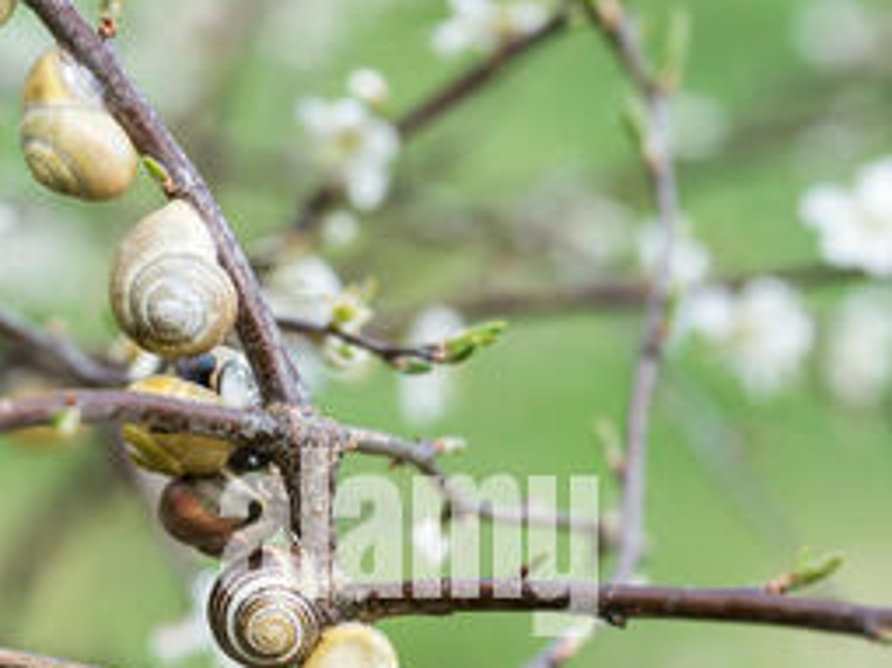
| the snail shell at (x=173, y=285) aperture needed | 1.9 cm. |
